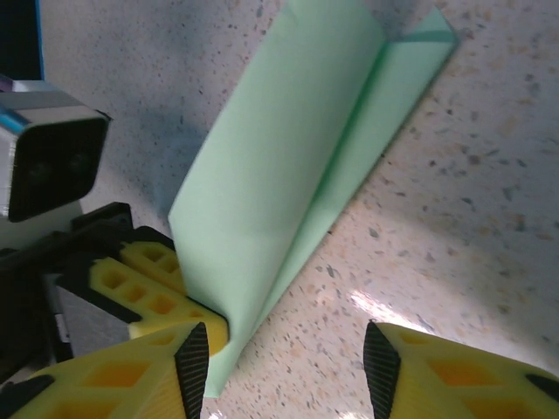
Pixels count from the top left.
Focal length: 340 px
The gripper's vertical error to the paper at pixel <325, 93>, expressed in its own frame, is 5.8 cm up.
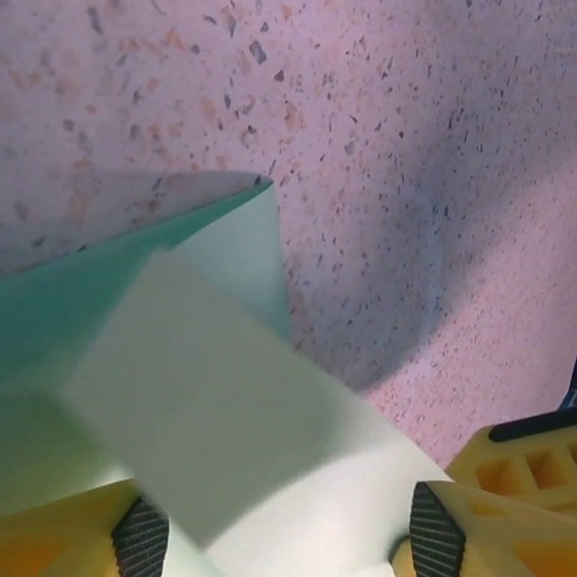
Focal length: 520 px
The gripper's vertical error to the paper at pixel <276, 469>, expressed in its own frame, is 1.2 cm up.
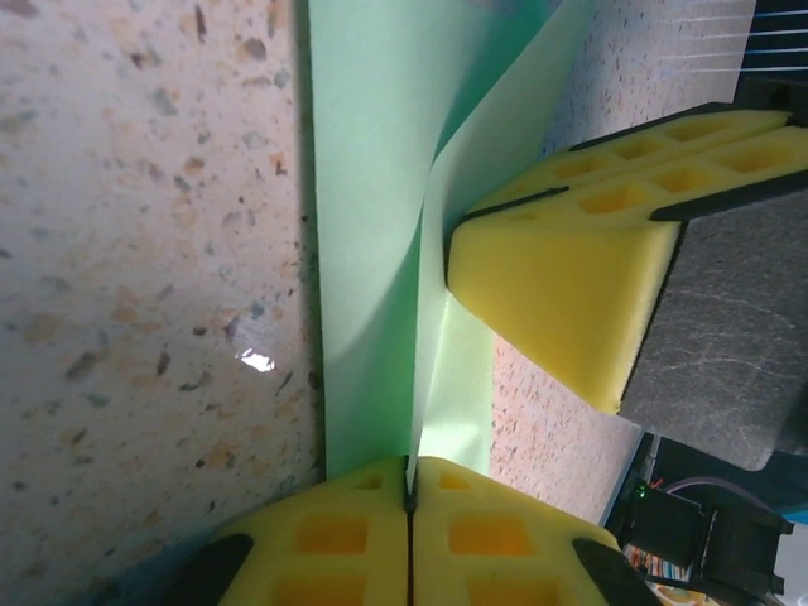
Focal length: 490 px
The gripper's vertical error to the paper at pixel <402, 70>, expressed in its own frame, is 7.0 cm up.
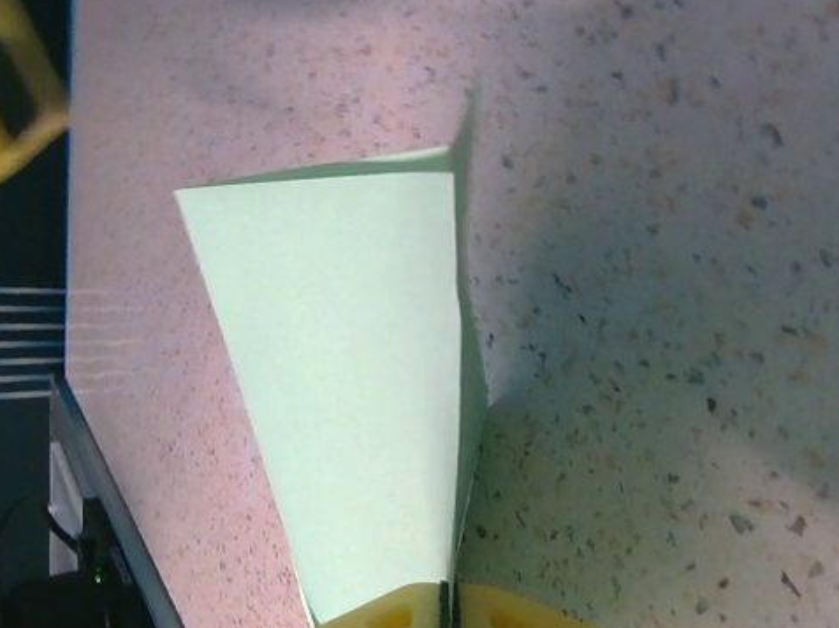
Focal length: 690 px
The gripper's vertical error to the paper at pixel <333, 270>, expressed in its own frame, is 3.6 cm up.
